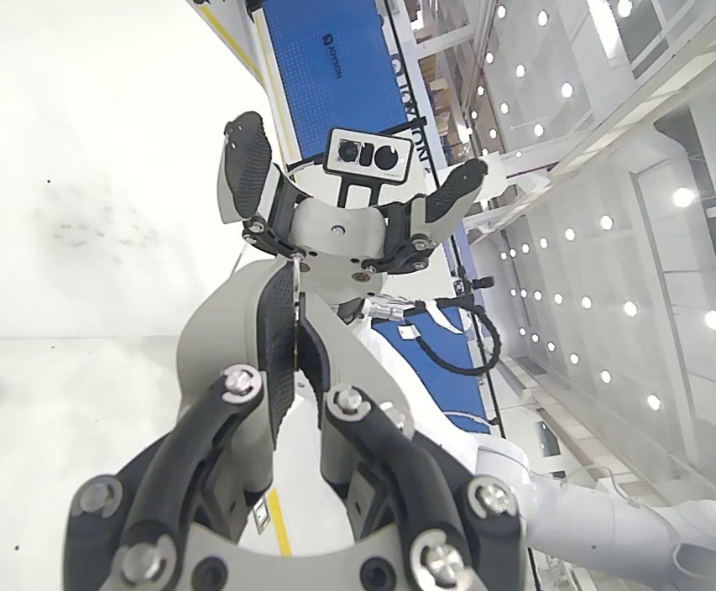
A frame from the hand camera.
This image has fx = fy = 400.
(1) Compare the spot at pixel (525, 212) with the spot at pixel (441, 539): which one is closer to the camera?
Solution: The spot at pixel (441, 539)
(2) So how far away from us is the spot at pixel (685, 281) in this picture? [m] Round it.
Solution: 4.7 m
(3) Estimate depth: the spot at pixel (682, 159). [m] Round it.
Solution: 4.4 m
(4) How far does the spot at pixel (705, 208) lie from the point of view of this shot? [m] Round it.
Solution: 4.3 m
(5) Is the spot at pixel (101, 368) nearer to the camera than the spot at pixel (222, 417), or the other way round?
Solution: The spot at pixel (222, 417)
